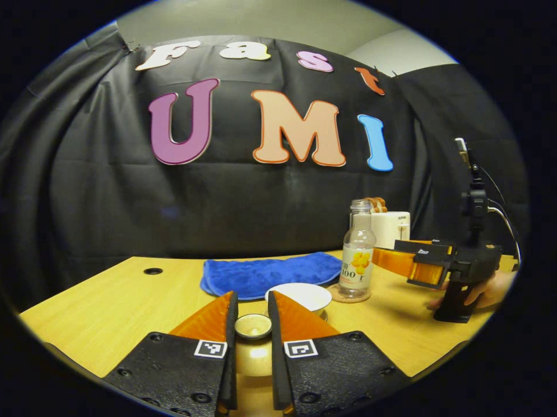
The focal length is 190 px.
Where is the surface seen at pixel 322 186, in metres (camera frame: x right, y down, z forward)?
(0.154, -0.087, 0.622)

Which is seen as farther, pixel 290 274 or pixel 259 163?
pixel 259 163

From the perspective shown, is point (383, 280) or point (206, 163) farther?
point (206, 163)

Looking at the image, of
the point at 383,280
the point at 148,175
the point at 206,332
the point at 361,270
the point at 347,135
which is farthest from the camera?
the point at 347,135

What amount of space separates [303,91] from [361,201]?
0.597 m

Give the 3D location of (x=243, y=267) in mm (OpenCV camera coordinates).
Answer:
(-76, 151, 392)

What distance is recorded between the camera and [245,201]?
1.824 feet

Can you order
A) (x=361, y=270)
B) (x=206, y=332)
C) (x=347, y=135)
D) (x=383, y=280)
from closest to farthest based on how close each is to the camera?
(x=206, y=332) < (x=361, y=270) < (x=383, y=280) < (x=347, y=135)

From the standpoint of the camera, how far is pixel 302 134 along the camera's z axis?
1.917ft

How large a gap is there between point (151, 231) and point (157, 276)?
0.198m

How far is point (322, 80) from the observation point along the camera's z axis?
63.4 centimetres

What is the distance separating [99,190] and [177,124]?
0.373 meters

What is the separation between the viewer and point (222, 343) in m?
0.063

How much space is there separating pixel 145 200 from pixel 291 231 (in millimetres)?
487

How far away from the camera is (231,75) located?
523 mm

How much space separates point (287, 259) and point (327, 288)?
0.154m

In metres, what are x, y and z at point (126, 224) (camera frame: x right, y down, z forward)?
(-0.478, 0.056, 0.443)

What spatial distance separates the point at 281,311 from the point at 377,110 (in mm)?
1017

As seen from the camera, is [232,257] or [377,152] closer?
[232,257]

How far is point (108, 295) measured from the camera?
19.5 centimetres

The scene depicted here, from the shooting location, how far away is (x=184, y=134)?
484 millimetres

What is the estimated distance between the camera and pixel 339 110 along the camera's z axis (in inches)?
25.31

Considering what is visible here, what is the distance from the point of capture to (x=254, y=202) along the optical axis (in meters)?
0.564
